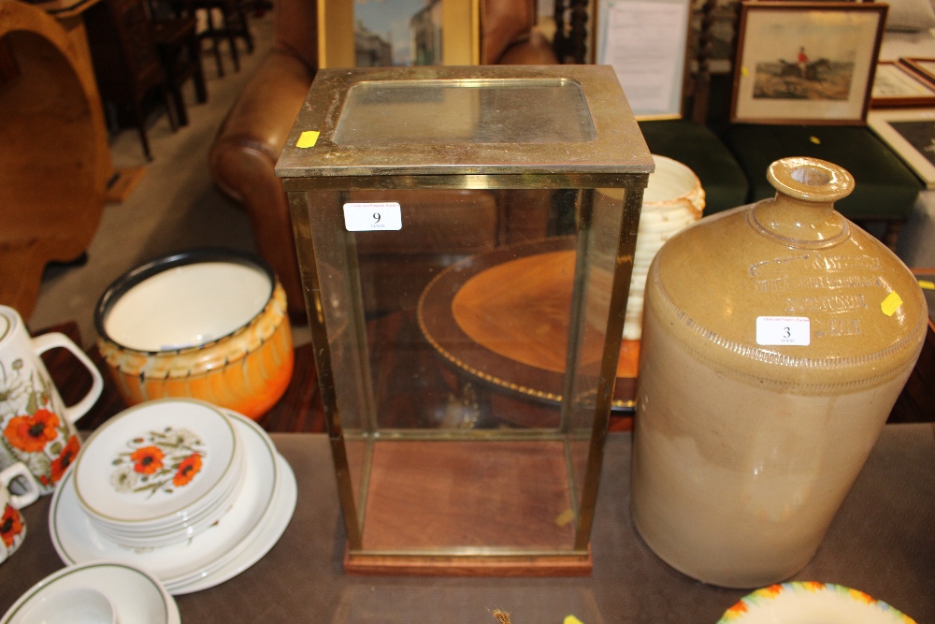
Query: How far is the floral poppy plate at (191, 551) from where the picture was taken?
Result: about 39.9 inches
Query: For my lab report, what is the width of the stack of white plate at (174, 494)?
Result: about 9.8 inches
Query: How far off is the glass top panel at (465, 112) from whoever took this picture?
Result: about 36.3 inches
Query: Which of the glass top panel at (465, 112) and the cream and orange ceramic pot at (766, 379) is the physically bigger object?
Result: the cream and orange ceramic pot
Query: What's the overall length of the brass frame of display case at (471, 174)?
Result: about 17.0 inches
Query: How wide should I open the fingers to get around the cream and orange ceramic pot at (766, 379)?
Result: about 8.7 inches
